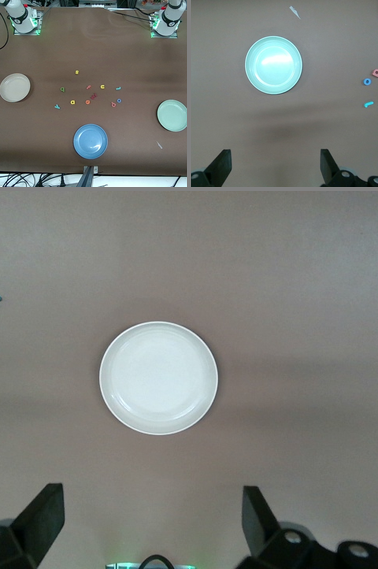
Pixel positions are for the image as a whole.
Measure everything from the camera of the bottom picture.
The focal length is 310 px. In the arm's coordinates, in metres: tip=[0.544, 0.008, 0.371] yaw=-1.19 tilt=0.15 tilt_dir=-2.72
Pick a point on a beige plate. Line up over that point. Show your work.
Beige plate: at (159, 377)
Where the gripper would land: (165, 360)
Error right in the image ~ -0.013 m
Error up in the image ~ -0.032 m
Image right, in the arm's axes = (cos(yaw), sin(yaw)) = (cos(-1.19), sin(-1.19)) = (0.372, -0.928)
Image up, in the arm's axes = (-sin(yaw), cos(yaw)) = (0.928, 0.372)
Move = error right * image right + error up * image up = -0.013 * (0.372, -0.928) + (-0.032) * (0.928, 0.372) = (-0.035, 0.000) m
Target = tip + move = (0.544, 0.008) + (-0.035, 0.000) = (0.509, 0.008) m
Length of the move = sqrt((-0.035)**2 + 0.000**2) = 0.035 m
Already lined up (within 0.02 m)? 0.035 >= 0.02, so no
